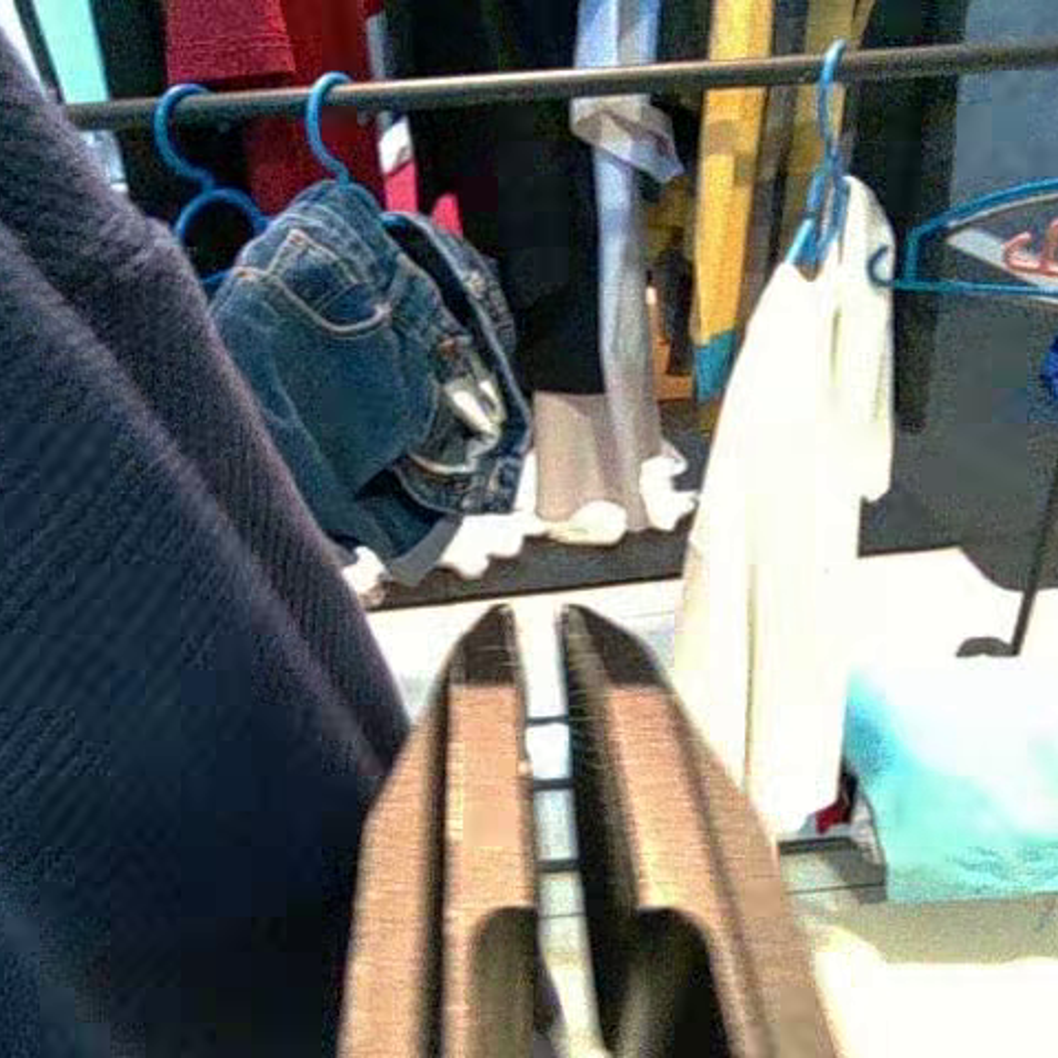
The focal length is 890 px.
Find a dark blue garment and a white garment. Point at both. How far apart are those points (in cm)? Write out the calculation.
Dark blue garment: pixel (371, 340), depth ≈ 53.9 cm
White garment: pixel (803, 446), depth ≈ 63.7 cm
Difference in the image plane ≈ 30.5 cm
Depth difference = 63.7 − 53.9 = 9.8 cm
Total distance = √(difference in the image plane² + depth difference²) = √(30.5² + 9.8²) = 32.0 cm
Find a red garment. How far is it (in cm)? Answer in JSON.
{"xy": [206, 49], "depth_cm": 61.7}
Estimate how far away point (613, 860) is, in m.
0.071
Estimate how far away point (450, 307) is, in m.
0.655
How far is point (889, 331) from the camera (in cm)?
70.1
